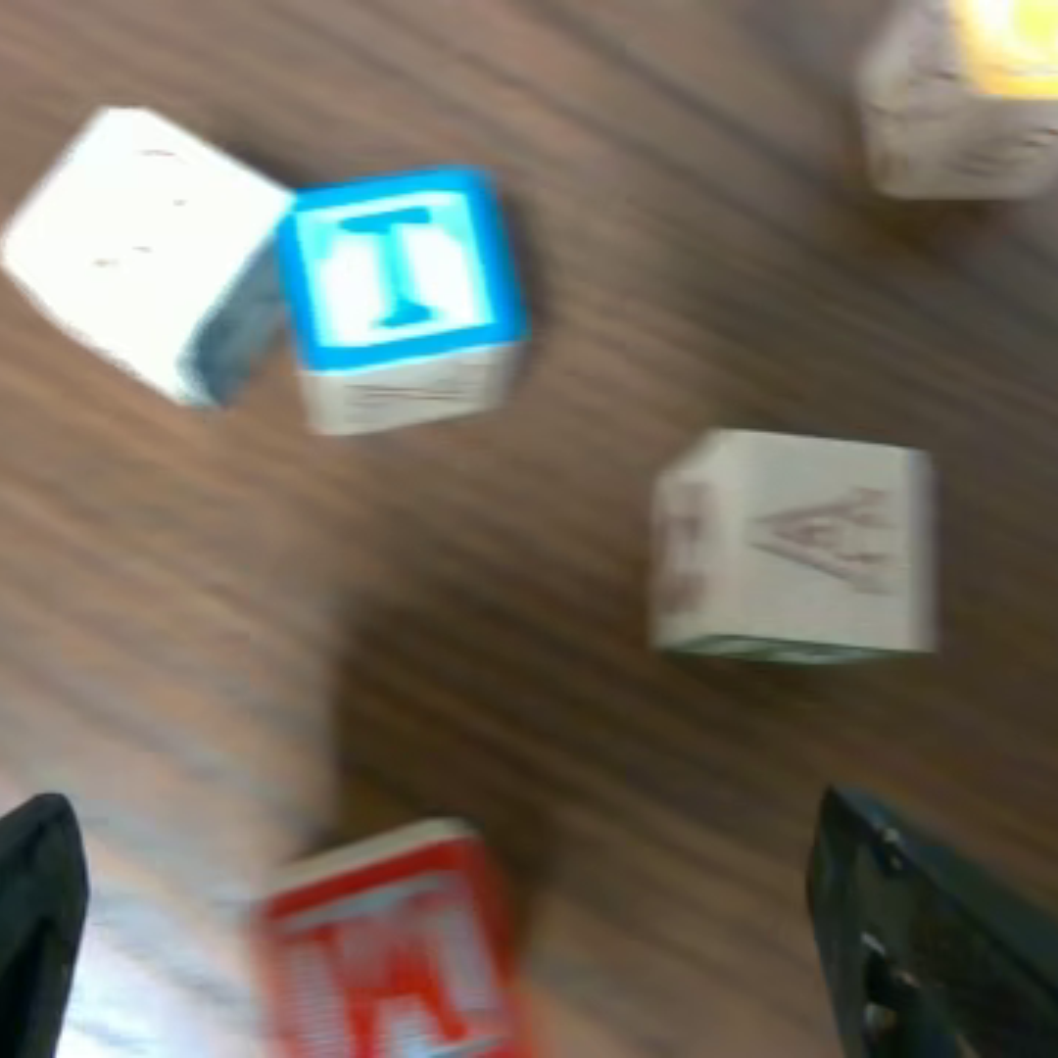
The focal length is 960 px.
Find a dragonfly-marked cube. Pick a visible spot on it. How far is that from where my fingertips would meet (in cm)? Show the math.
Where the fingertips would meet: at (427, 875), depth ≈ 9.5 cm
Dragonfly-marked cube: at (395, 245), depth ≈ 14.1 cm
Forward = object depth − fingertip depth = 14.1 − 9.5 = 4.6 cm
Right of the fingertips ≈ -0.5 cm
Down from the fingertips ≈ -7.6 cm
Straight-line distance = √(forward² + right² + down²) = √(4.6² + (-0.5)² + (-7.6)²) = 8.9 cm
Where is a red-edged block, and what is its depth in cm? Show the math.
Pixel: (383, 924)
Opposite edges: (266, 981), (506, 933)
Size in the image = √((506 − 266)² + (981 − 933)²) = 245 px
True size ≈ 3.1 cm
Distance from the camera = focal length × true size / size in the image = 960 × 3.1 / 245 = 12.1 cm
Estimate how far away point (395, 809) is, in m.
0.153
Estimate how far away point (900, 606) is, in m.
0.135
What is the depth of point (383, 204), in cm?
14.3
